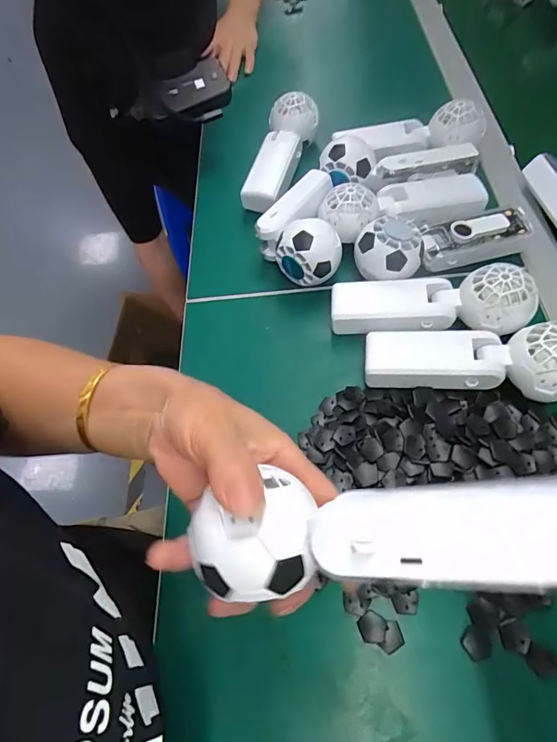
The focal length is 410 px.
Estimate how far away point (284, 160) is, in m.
0.47
